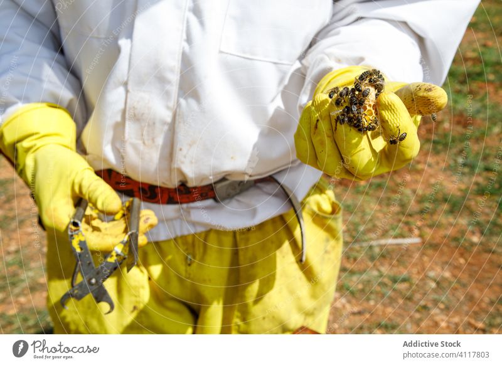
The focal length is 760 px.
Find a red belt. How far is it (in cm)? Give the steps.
Position in the image: (196, 193)
Opposite edges: (96, 172), (301, 210)
Size in pixels = √((301 − 96)² + (210 − 172)²) = 208 px
Real size ≈ 28.8 cm
Distance = focal length × real size ÷ size in pixels = 760 × 28.8 ÷ 208 = 105.2 cm
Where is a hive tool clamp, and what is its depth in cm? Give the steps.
Position in the image: (108, 260)
Opposite edges: (66, 308), (135, 197)
Size in pixels = √((135 − 66)² + (308 − 197)²) = 131 px
Real size ≈ 17.2 cm
Distance = focal length × real size ÷ size in pixels = 760 × 17.2 ÷ 131 = 99.8 cm
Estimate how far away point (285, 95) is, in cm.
101.7
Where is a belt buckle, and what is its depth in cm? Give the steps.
Position in the image: (229, 188)
Opposite edges: (214, 192), (253, 182)
Size in pixels = √((253 − 214)² + (192 − 182)²) = 40 px
Real size ≈ 5.5 cm
Distance = focal length × real size ÷ size in pixels = 760 × 5.5 ÷ 40 = 104.5 cm
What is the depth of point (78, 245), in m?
0.993
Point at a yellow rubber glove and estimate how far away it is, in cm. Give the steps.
Position in the image: (364, 145)
Opposite edges: (297, 148), (445, 105)
Size in pixels = √((445 − 297)² + (148 − 105)²) = 154 px
Real size ≈ 18.5 cm
Distance = focal length × real size ÷ size in pixels = 760 × 18.5 ÷ 154 = 91.3 cm
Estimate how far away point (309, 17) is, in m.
0.987
